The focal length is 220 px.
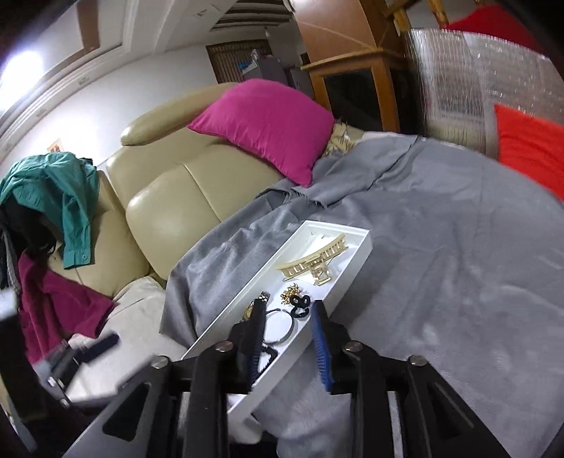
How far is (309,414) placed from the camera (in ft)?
0.658

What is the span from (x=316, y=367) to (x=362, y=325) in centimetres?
8.3

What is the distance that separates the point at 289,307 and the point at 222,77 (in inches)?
188.57

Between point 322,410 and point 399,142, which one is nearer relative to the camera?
point 322,410

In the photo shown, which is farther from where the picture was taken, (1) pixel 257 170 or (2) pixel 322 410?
(1) pixel 257 170

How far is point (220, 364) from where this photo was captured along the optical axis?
67mm

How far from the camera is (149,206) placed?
512 millimetres

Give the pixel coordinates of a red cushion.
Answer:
(529, 155)

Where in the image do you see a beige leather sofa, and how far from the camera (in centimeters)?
(169, 197), 52.2 centimeters

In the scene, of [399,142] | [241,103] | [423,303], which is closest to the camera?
[423,303]

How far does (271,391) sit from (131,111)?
4.367 meters

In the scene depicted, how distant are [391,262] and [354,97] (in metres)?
0.854

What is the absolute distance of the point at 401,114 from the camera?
728mm

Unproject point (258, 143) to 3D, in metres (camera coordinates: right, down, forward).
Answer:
(-0.071, -0.275, 0.522)

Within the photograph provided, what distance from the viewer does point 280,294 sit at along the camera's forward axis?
34.6cm

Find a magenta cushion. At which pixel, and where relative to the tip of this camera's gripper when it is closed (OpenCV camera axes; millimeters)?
(268,127), offset (-47, -363, 389)

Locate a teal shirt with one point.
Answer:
[67, 197]

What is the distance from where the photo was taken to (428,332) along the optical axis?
0.218 meters

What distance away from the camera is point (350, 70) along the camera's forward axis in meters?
0.677

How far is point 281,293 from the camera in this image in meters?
0.353

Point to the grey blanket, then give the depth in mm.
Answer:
(441, 264), 279 mm

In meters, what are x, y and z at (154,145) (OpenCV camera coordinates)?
(-0.436, -0.343, 0.564)
